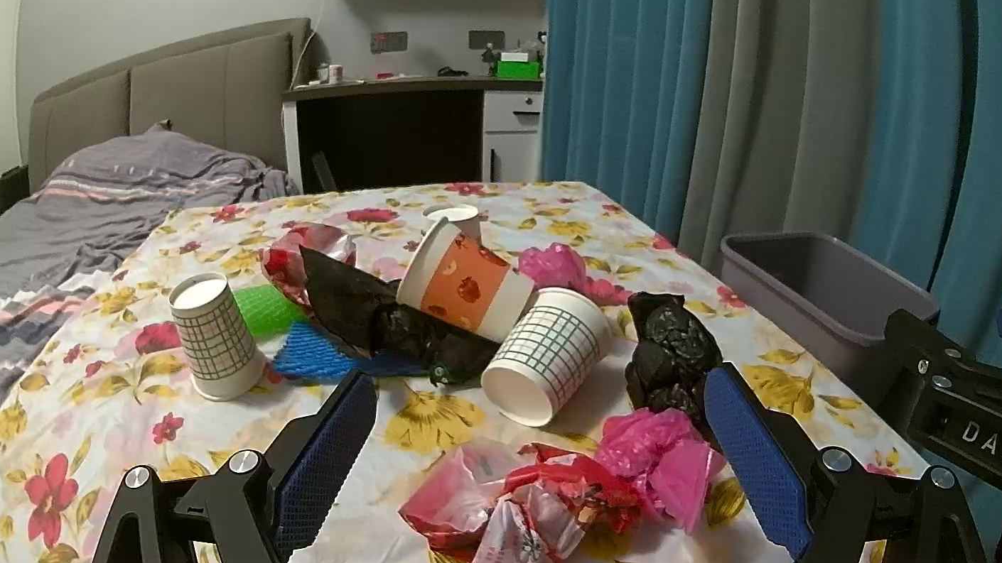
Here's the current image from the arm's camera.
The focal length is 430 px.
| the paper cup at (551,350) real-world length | 3.8 inches |
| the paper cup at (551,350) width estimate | 2.2 inches |
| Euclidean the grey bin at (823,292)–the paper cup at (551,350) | 19.3 inches |
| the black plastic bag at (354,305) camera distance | 10.7 inches |
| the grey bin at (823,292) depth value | 20.9 inches |
